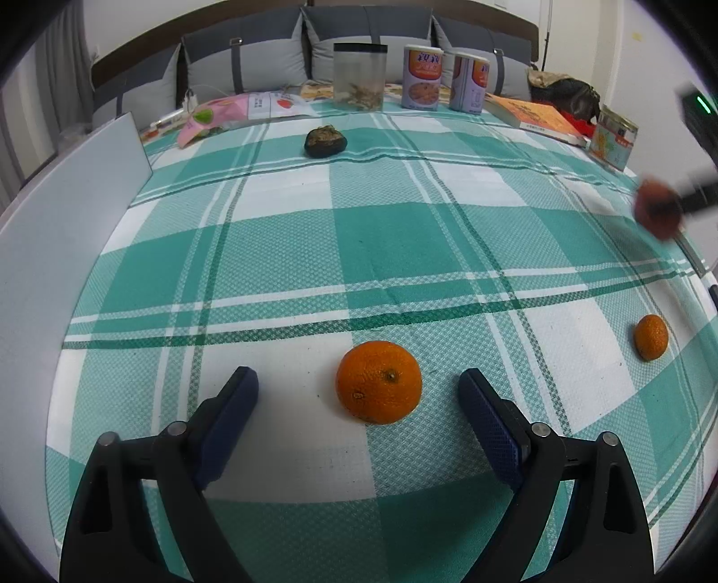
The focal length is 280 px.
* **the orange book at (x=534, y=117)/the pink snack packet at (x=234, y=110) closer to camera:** pink snack packet
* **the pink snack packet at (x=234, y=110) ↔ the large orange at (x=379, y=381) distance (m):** 0.416
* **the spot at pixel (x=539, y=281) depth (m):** 0.148
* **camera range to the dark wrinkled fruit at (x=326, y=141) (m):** 0.233
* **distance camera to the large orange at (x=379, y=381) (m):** 0.094
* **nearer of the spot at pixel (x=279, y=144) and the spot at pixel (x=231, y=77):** spot at pixel (x=279, y=144)
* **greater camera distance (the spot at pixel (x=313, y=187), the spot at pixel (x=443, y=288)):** spot at pixel (x=313, y=187)
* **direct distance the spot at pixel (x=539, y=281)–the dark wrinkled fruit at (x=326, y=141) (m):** 0.217
